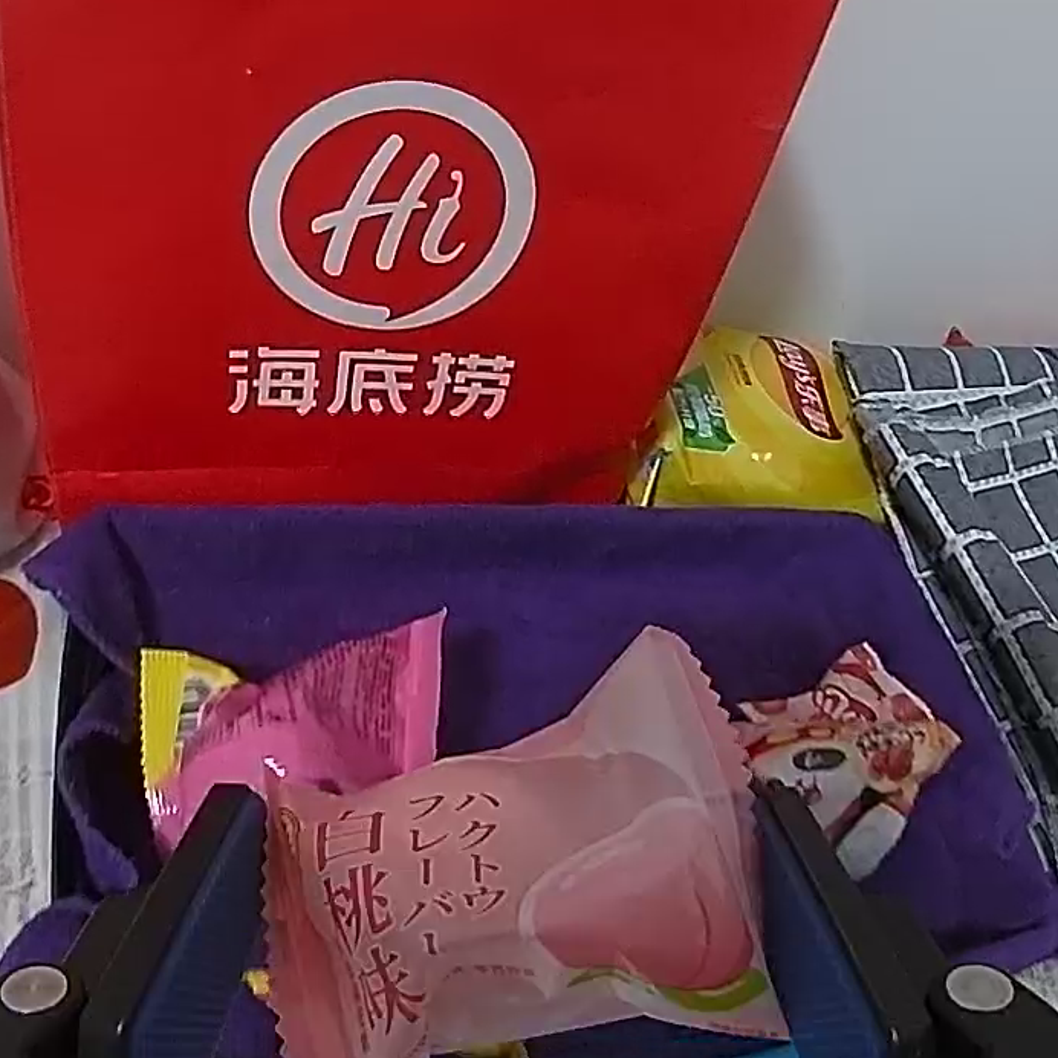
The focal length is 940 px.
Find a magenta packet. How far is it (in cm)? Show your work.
Location: (315, 726)
Endpoints: (166, 776), (439, 689)
Span in the image = √((439 - 166)² + (776 - 689)²) = 287 px
Real span ≈ 8.3 cm
Depth = focal length · real span / span in the image = 940 · 8.3 / 287 = 27.2 cm
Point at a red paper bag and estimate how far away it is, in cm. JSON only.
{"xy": [399, 161], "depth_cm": 24.4}
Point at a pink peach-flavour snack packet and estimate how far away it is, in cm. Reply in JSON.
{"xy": [522, 895], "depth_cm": 9.9}
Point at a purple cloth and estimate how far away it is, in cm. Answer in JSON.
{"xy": [522, 597], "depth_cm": 36.4}
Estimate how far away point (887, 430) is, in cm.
39.7
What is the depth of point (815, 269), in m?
0.475
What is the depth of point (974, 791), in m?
0.321
